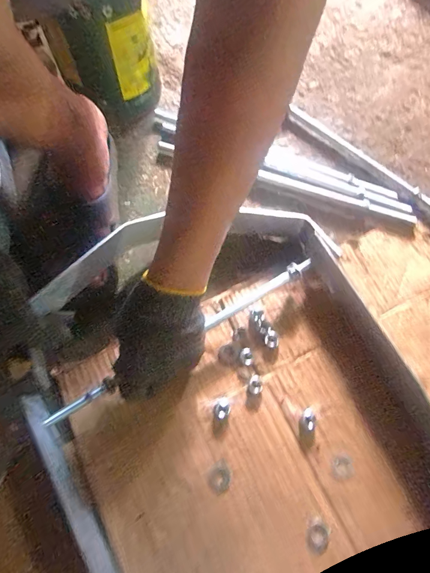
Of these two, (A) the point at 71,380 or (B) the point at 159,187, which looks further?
(B) the point at 159,187

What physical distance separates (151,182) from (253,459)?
430mm

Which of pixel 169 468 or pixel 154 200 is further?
pixel 154 200

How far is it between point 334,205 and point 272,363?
0.279m

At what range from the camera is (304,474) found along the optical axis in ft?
1.305

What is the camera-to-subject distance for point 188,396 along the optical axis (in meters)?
0.422

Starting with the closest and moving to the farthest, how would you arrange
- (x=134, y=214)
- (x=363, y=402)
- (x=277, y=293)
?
(x=363, y=402)
(x=277, y=293)
(x=134, y=214)

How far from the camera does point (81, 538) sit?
0.324m

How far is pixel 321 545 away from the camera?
1.226ft

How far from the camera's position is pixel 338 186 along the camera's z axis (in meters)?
0.559

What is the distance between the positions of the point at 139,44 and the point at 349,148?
0.379 m

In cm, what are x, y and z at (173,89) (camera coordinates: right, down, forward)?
(-7.8, -37.5, 64.3)

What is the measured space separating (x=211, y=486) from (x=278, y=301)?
0.245 meters

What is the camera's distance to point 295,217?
0.488 meters

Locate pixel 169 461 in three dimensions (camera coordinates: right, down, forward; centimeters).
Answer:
(-5.4, 20.4, 39.5)

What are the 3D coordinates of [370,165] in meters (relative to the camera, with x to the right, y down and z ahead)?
(0.266, -0.207, 0.578)

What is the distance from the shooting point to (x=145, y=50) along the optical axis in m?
0.521

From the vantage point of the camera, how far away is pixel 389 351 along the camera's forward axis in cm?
41.1

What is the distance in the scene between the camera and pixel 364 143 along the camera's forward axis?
60.1 cm

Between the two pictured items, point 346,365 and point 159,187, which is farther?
point 159,187

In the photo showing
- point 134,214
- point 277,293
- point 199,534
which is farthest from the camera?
point 134,214

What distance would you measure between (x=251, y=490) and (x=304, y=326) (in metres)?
0.211

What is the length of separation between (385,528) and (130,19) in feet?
2.372
